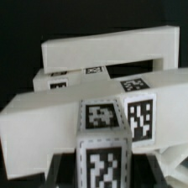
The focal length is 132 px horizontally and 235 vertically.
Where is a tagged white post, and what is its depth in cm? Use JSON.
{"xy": [102, 134], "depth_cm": 6.9}
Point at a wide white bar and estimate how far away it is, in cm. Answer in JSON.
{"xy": [46, 113], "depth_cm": 10.9}
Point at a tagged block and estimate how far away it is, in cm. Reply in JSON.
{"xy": [138, 113], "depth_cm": 11.0}
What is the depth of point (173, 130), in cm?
11.4
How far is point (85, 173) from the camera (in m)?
0.071
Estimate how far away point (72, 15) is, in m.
0.184
